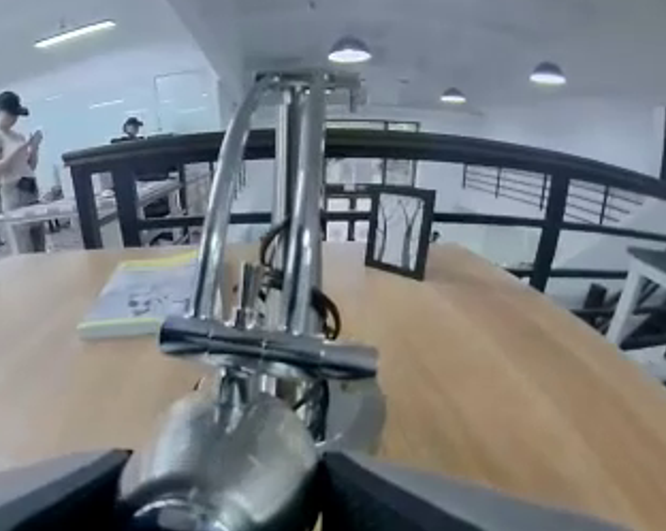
**Please compare the surface at column 391, row 389 and the surface at column 52, row 306 and say which is nearer to the camera.**
The surface at column 391, row 389.

**how far away is the surface at column 28, row 173 from the camera in this shot**
4.9 ft.

**At what distance from the camera does the surface at column 492, row 94 appear?**
22.0 ft.

**Tell me which of the surface at column 92, row 37 and the surface at column 387, row 143 is more distant from the lens.**
The surface at column 92, row 37.

**what is distance of the surface at column 127, row 90 to the camera**
13.3 ft.

**Can you measure the surface at column 92, row 37 to the surface at column 127, row 90?**
3.4 ft.

**dist the surface at column 492, row 94 to the surface at column 28, row 173?**
26.7 ft.

